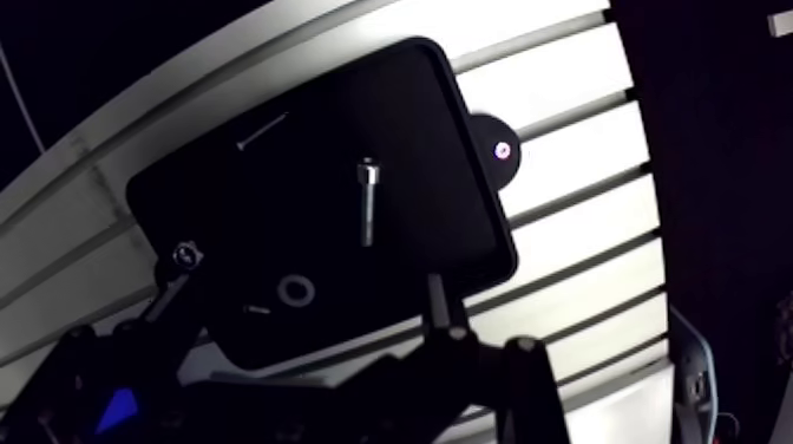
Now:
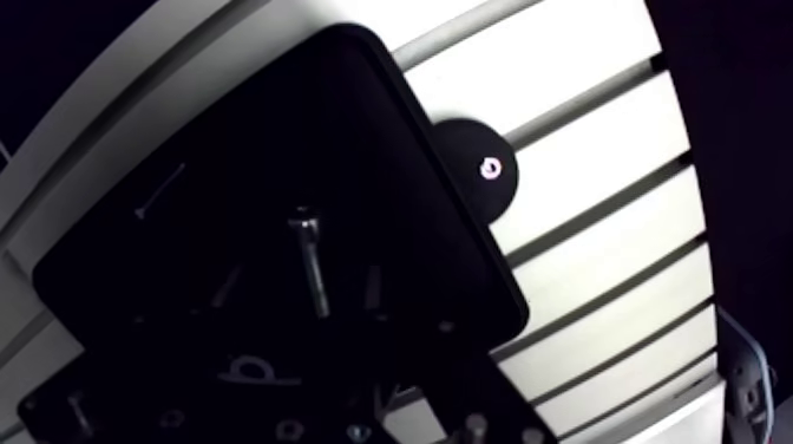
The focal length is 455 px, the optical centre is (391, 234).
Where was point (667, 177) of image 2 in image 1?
[630, 179]
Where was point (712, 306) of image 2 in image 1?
[664, 294]
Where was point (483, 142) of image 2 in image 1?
[499, 132]
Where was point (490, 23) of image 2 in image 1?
[514, 52]
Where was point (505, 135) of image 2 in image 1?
[515, 130]
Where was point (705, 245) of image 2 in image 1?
[658, 239]
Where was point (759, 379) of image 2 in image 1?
[705, 370]
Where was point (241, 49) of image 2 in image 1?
[342, 41]
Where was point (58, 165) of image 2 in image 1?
[168, 102]
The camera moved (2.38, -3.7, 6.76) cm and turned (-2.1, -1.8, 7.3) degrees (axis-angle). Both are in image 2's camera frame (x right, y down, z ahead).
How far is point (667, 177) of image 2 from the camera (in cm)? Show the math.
Same point in image 1: (630, 179)
Lens distortion: too large to triangulate
Depth by eye ≈ 18.6 cm
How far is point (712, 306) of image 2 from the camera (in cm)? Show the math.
Same point in image 1: (664, 294)
Lens distortion: too large to triangulate
Depth by eye ≈ 22.3 cm
